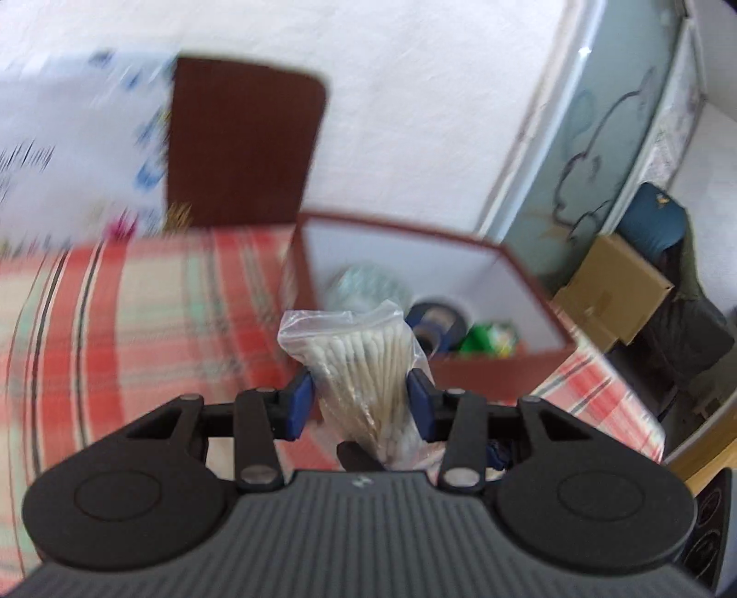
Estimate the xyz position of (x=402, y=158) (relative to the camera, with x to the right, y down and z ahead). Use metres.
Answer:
(0.074, -0.237, 0.553)

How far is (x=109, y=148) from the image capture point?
0.961ft

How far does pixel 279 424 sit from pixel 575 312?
4.338ft

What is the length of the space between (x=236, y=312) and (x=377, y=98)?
36.7cm

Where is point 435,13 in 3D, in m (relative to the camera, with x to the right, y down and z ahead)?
(0.117, -0.433, 0.383)

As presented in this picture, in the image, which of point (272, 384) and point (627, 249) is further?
point (627, 249)

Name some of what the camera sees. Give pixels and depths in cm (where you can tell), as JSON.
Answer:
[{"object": "dark blue roll", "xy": [435, 322], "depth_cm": 38.2}, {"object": "cardboard carton", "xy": [608, 294], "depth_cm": 103.6}, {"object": "plaid tablecloth", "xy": [138, 331], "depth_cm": 27.6}, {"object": "dark blue bag", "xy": [654, 221]}, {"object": "white floral sheet", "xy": [69, 156]}, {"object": "open brown box", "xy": [484, 368], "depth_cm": 26.2}]

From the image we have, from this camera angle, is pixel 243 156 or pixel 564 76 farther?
pixel 564 76

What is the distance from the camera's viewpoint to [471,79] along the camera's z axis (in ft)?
1.64

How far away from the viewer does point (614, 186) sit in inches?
41.20

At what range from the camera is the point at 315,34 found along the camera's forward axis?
1.131 feet

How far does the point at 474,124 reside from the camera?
22.61 inches

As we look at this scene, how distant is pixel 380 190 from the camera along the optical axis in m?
0.58

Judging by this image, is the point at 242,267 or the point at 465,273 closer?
the point at 242,267

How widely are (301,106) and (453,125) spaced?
30.1cm

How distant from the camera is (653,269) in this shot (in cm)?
97.8

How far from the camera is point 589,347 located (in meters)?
0.49

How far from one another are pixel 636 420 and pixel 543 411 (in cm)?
49.4
